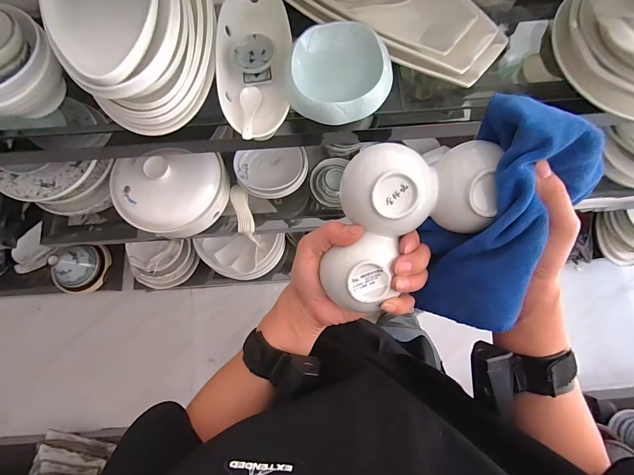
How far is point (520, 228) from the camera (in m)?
0.247
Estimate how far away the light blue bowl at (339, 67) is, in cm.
56.1
